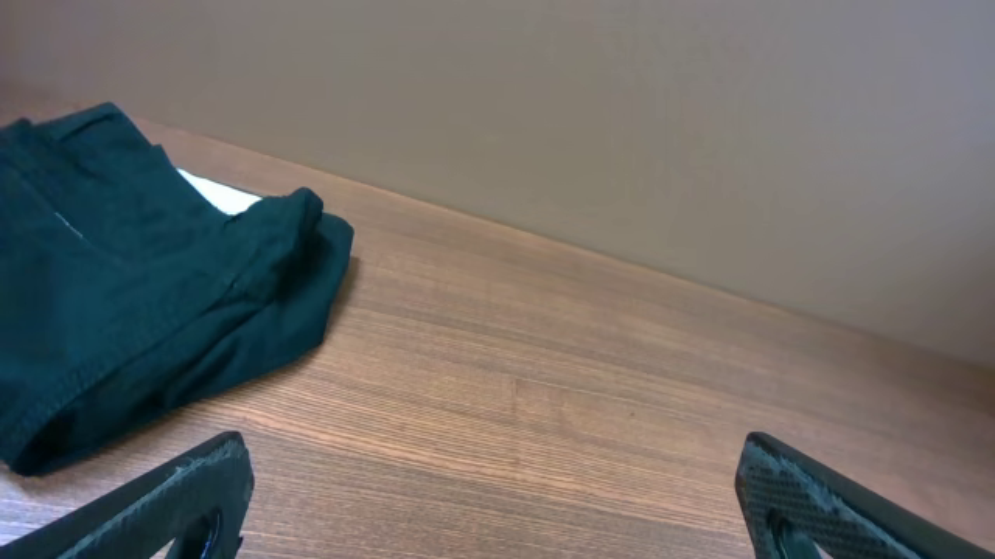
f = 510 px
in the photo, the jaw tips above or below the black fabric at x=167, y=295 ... Below
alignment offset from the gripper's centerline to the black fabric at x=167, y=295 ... Left 199 millimetres, down 68 millimetres
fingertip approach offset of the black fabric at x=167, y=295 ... 195 millimetres
